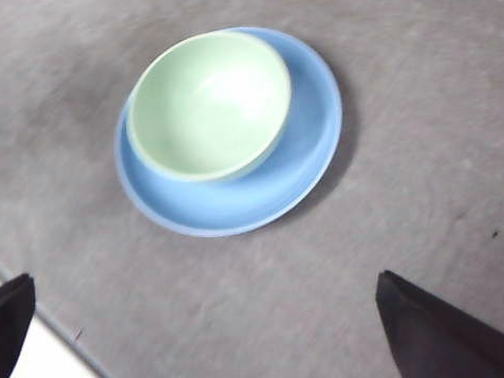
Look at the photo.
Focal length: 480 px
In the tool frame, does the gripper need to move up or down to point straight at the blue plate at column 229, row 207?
Down

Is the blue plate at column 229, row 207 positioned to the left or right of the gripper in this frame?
Right

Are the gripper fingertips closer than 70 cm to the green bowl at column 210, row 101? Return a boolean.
True

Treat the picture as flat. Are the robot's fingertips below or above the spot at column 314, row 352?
Above

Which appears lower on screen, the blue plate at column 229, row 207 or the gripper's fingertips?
The gripper's fingertips

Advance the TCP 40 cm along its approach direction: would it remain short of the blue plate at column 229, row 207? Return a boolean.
False

